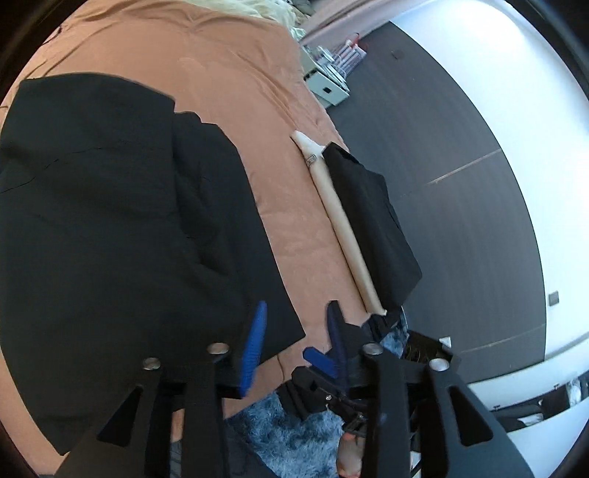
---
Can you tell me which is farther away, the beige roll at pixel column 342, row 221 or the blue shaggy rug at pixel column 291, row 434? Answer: The blue shaggy rug.
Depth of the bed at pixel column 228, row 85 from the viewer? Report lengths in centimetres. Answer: 38.2 centimeters.
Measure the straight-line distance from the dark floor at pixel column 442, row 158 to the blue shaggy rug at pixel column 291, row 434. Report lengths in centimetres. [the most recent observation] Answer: 159.4 centimeters.
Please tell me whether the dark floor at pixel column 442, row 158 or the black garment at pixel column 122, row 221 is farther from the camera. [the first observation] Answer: The dark floor.
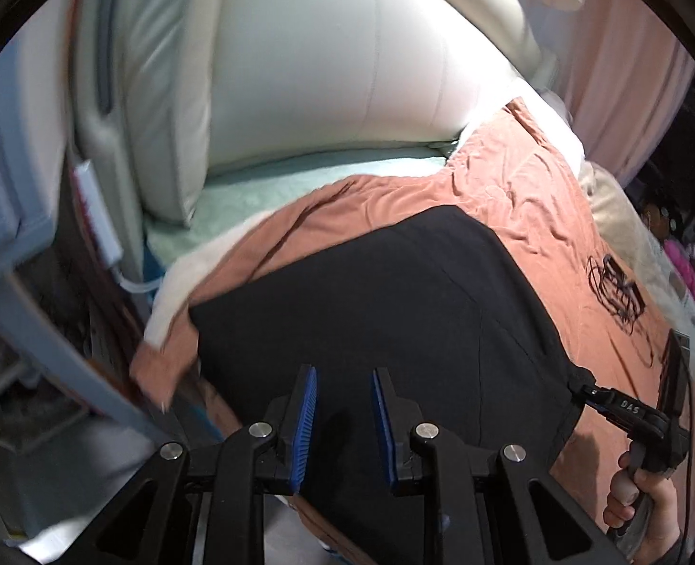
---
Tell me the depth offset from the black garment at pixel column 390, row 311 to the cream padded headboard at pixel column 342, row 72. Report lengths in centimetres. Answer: 12.0 centimeters.
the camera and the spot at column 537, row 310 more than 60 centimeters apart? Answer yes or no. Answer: No.
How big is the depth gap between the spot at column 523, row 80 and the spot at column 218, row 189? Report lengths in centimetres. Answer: 41.4 centimeters.
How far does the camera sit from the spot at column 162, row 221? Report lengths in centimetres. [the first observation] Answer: 19.5 centimeters.
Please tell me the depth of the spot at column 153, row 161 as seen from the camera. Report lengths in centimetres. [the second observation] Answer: 20.0 centimeters.
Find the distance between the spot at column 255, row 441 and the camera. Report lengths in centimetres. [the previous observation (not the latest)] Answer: 54.3 centimeters.
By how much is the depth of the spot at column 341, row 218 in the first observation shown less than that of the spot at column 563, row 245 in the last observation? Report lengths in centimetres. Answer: 10.2 centimeters.
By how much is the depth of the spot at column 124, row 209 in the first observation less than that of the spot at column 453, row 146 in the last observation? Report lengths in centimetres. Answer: 48.0 centimeters.
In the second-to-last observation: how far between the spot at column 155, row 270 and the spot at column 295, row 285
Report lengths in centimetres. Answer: 19.5 centimeters.
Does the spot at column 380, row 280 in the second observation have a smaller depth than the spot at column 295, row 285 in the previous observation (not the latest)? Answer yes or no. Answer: Yes.
